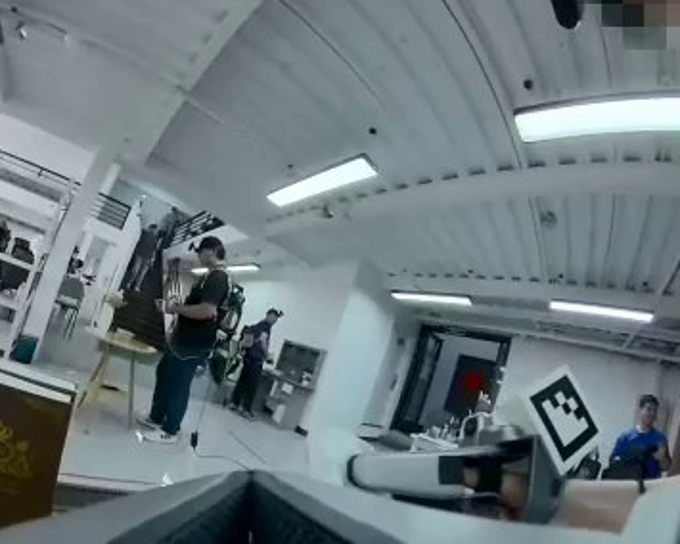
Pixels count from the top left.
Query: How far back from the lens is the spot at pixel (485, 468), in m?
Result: 0.16 metres.
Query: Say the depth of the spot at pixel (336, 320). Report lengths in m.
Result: 4.27 metres.
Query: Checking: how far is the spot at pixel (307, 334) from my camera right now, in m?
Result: 4.42 metres.
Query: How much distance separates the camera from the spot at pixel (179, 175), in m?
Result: 3.28 metres.
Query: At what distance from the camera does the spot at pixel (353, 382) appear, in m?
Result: 4.45 metres.
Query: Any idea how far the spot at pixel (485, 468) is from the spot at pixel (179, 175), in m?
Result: 4.00 metres.
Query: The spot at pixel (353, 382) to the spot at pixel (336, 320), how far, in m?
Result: 1.07 metres.
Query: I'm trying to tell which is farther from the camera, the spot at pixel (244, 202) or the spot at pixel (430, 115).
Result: The spot at pixel (244, 202).
